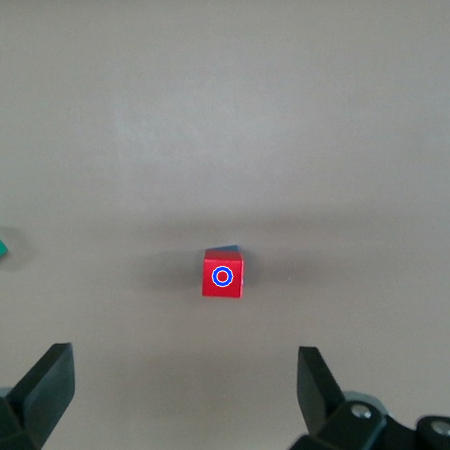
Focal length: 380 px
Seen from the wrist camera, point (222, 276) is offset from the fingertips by 2.3 centimeters to the right.
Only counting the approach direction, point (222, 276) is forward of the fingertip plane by 30.7 centimeters.
